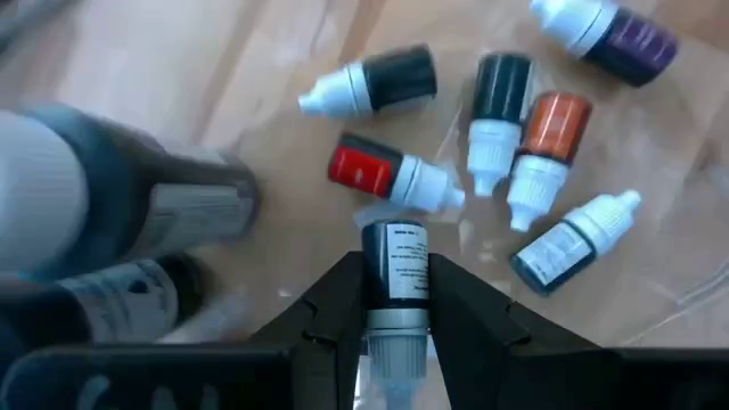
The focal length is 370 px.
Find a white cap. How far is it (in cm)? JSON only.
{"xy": [43, 194], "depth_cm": 5.9}
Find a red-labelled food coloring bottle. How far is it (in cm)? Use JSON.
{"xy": [370, 166], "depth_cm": 12.0}
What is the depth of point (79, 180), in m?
0.07
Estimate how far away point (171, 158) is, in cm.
9.5
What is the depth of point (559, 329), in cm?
6.5
